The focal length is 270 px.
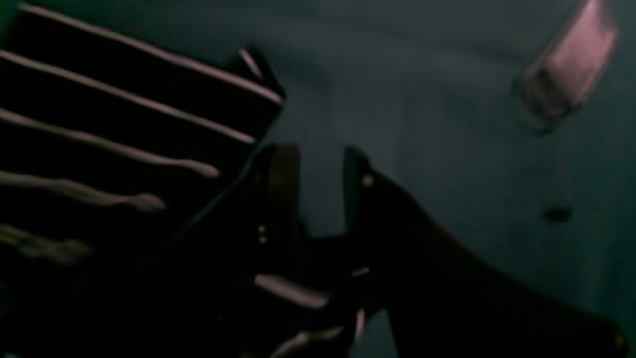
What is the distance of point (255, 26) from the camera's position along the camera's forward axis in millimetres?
166

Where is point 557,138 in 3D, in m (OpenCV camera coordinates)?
(0.203, -0.034, 0.229)

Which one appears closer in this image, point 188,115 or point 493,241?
point 188,115

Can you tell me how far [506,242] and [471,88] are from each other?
12.1cm

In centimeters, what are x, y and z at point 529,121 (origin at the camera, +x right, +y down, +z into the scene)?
(17.3, -4.7, 22.2)

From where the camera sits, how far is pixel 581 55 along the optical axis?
0.230 meters

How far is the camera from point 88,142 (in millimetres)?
128

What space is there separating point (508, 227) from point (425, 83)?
0.127m

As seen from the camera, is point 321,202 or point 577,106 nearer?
point 321,202

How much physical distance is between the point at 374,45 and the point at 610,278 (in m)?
0.293

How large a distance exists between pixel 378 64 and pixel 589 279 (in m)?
0.258

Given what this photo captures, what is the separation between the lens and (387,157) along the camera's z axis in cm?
18.4

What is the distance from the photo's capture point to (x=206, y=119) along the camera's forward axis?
5.66 inches

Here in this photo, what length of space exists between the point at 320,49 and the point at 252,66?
1.84 inches

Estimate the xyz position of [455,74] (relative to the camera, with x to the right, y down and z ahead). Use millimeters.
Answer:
(103, -79, 205)

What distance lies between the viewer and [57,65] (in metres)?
0.134

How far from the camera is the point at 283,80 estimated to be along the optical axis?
0.168 meters

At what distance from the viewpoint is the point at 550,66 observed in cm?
22.1

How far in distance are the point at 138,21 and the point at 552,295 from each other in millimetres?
346

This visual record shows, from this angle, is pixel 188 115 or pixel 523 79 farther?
pixel 523 79

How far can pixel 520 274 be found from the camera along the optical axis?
20.9 centimetres
